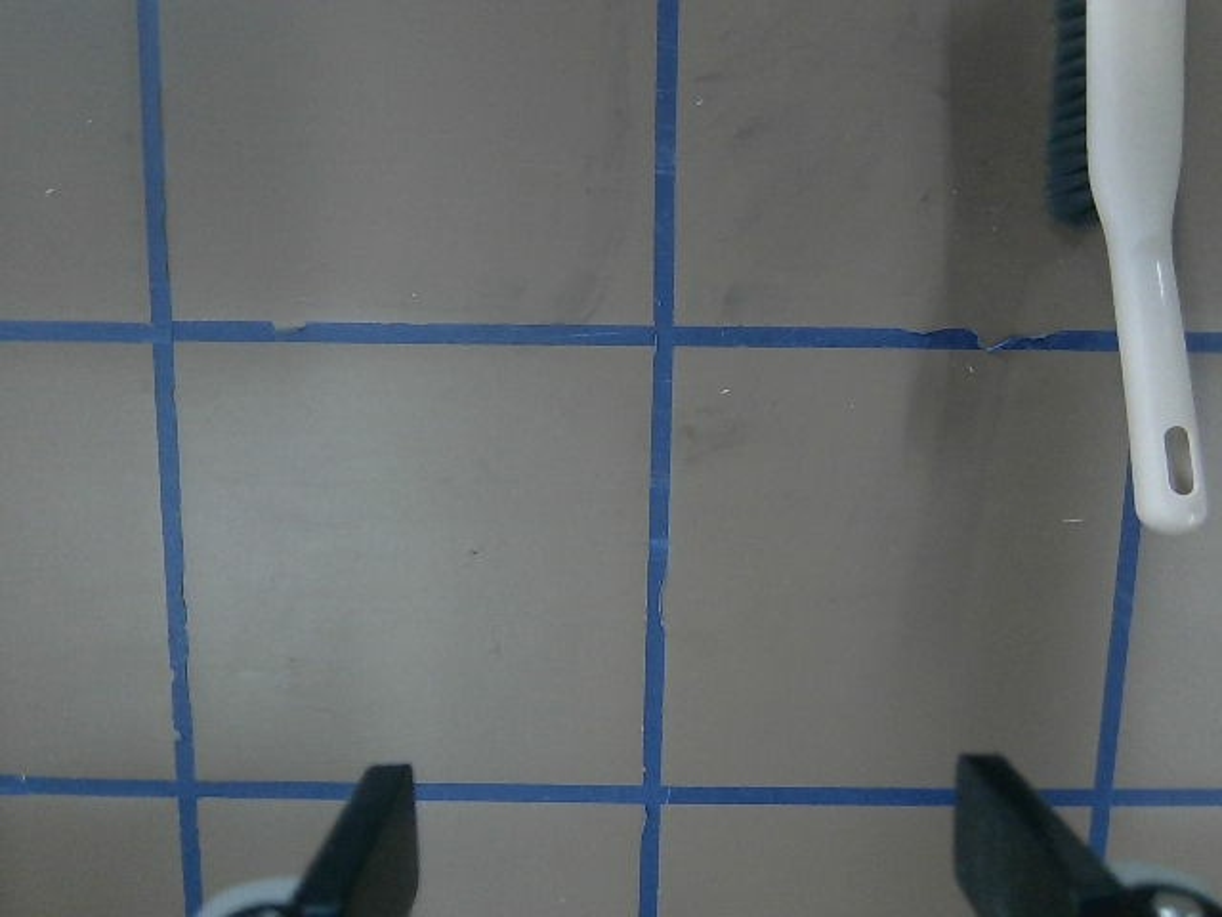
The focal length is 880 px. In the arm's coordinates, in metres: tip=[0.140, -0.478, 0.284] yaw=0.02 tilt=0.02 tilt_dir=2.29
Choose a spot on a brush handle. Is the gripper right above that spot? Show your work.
Brush handle: at (1135, 37)
Going straight down, the gripper lands at: (647, 529)
Offset right in the image ≈ 0.201 m
Offset up in the image ≈ 0.211 m
Image right, in the arm's axes = (cos(yaw), sin(yaw)) = (cos(0.02), sin(0.02)) = (1.000, 0.020)
Image up, in the arm's axes = (-sin(yaw), cos(yaw)) = (-0.020, 1.000)
Move = offset right * image right + offset up * image up = 0.201 * (1.000, 0.020) + 0.211 * (-0.020, 1.000) = (0.197, 0.215) m
Target = tip + move = (0.140, -0.478) + (0.197, 0.215) = (0.337, -0.263) m
Distance to move = sqrt(0.197^2 + 0.215^2) = 0.292 m
Lined up (within 0.02 m)? 0.292 >= 0.02, so no
